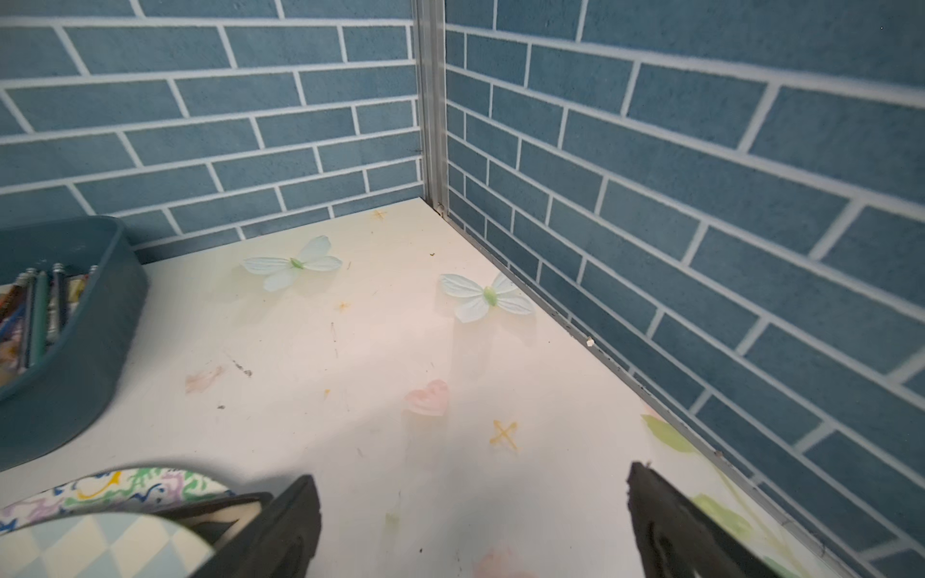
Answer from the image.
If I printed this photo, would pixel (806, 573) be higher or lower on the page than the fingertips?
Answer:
lower
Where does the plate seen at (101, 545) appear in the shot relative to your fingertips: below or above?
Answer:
below
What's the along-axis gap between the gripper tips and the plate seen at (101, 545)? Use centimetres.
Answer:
3.7
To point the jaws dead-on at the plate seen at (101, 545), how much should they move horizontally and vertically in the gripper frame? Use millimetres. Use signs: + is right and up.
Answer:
-198, -100
